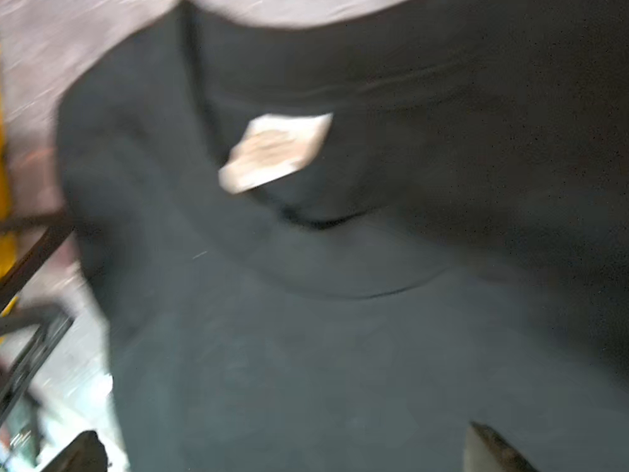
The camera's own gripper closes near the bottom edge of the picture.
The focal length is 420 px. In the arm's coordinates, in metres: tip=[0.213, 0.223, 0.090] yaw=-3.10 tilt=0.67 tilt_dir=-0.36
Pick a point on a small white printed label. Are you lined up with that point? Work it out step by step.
Small white printed label: pixel (279, 146)
Going straight down, the gripper lands at: (401, 325)
Offset right in the image ≈ -0.055 m
Offset up in the image ≈ 0.058 m
Image right, in the arm's axes = (cos(yaw), sin(yaw)) = (cos(-3.10), sin(-3.10)) = (-0.999, -0.042)
Image up, in the arm's axes = (-sin(yaw), cos(yaw)) = (0.042, -0.999)
Move = offset right * image right + offset up * image up = -0.055 * (-0.999, -0.042) + 0.058 * (0.042, -0.999) = (0.057, -0.056) m
New position = tip + move = (0.213, 0.223) + (0.057, -0.056) = (0.270, 0.167) m
Length of the move = sqrt(0.057^2 + (-0.056)^2) = 0.080 m
Lined up (within 0.02 m)? 0.080 >= 0.02, so no
